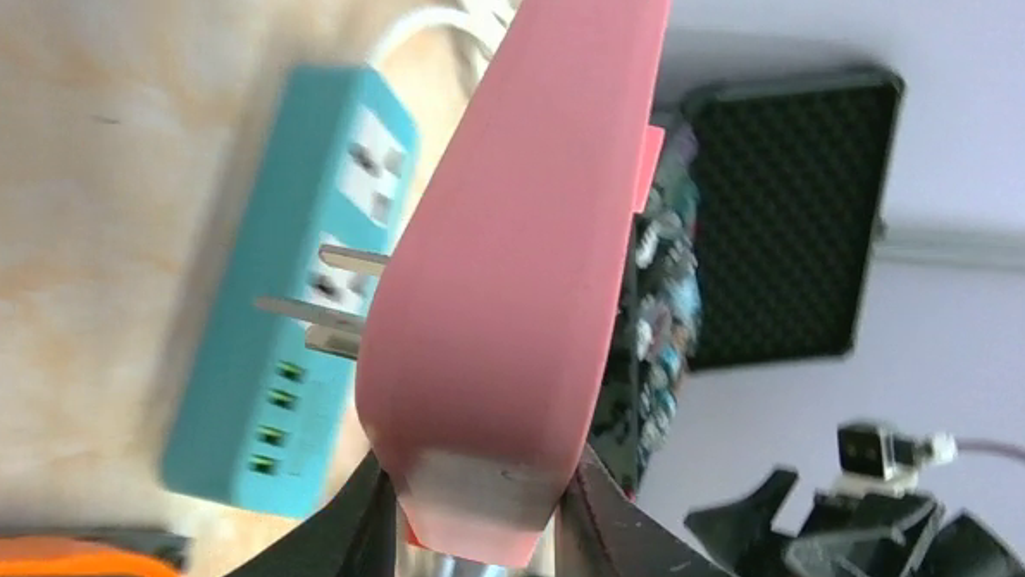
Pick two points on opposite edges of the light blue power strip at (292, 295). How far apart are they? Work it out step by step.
Actual span: about 15.3 cm
Opposite edges: (234, 506), (357, 66)
Apparent span = sqrt((357 - 234)^2 + (506 - 66)^2) = 457 px
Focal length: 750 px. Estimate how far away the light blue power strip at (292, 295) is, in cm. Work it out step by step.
Depth = focal length * actual span / apparent span = 750 * 15.3 / 457 = 25.1 cm
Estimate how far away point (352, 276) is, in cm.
26.7
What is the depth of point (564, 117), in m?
0.117
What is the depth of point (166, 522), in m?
0.242
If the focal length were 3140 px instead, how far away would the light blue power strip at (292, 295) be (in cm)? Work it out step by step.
Depth = focal length * actual span / apparent span = 3140 * 15.3 / 457 = 105.1 cm
